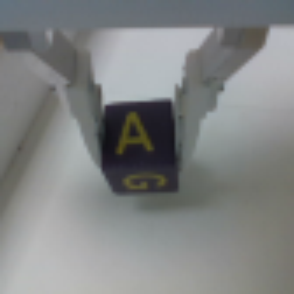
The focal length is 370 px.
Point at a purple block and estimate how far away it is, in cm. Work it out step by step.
Location: (145, 148)
Endpoints: (103, 147), (173, 147)
Apparent size = 173 - 103 = 70 px
Real size ~ 3.4 cm
Depth = focal length * real size / apparent size = 370 * 3.4 / 70 = 18.0 cm
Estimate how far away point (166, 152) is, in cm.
17.6
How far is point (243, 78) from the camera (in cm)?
25.0
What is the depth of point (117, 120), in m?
0.185
